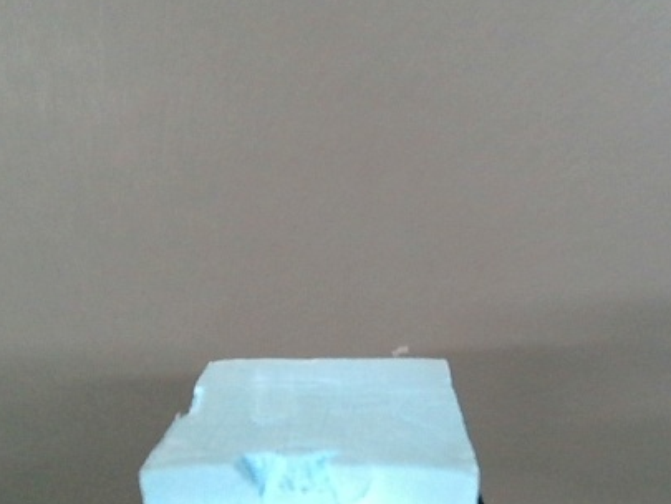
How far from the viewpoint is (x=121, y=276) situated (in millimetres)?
291

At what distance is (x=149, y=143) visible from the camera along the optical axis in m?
0.28

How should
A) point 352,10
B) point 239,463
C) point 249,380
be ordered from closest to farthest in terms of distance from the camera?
1. point 239,463
2. point 249,380
3. point 352,10

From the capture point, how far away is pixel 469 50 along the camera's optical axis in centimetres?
28.0

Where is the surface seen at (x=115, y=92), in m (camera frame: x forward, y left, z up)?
(0.283, 0.095, 0.069)

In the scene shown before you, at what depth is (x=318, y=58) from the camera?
0.922 ft

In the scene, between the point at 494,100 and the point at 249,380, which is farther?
the point at 494,100

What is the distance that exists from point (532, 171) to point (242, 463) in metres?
0.21

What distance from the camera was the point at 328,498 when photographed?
0.12 metres

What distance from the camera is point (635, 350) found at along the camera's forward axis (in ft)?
0.96

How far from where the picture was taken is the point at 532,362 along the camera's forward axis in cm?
29.5

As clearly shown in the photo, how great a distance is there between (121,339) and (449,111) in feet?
0.59

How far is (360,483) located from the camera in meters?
0.12

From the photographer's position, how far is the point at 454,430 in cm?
13.2

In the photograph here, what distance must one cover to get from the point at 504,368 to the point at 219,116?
173 mm

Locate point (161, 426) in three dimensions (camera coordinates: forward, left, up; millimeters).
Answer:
(299, 81, -82)

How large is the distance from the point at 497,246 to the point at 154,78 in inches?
6.62

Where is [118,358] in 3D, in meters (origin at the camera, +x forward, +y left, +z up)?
(0.296, 0.099, -0.049)

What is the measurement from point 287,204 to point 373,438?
17.5 cm

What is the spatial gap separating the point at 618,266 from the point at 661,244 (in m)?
0.02

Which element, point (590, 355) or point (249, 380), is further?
point (590, 355)

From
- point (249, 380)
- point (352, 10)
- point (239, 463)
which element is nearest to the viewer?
point (239, 463)

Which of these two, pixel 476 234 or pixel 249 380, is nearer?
pixel 249 380
